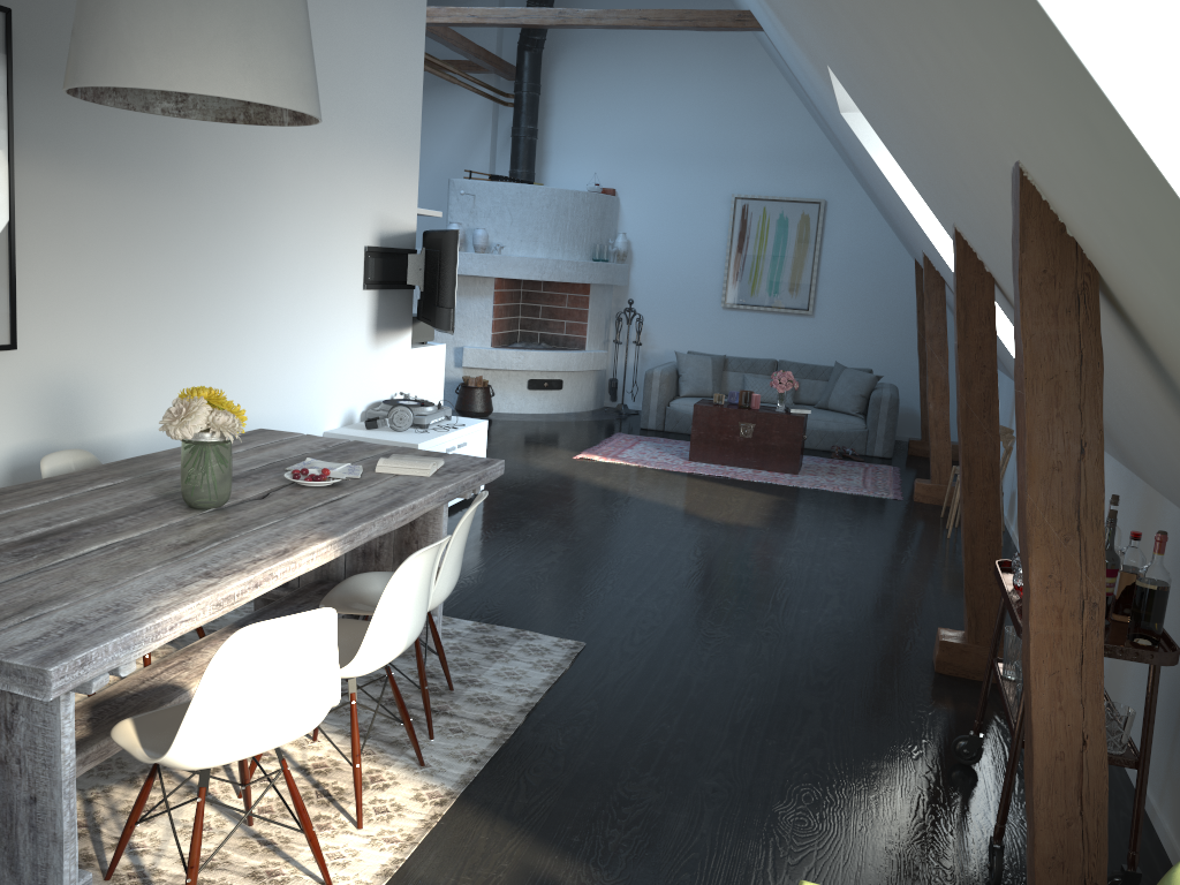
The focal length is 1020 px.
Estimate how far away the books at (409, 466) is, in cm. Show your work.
Edge pixels: (377, 461), (440, 467)
Actual span ~ 23.8 cm
Span in the image = sqrt((440 - 377)**2 + (467 - 461)**2) = 63 px
Depth = focal length * actual span / span in the image = 1020 * 23.8 / 63 = 385.3 cm
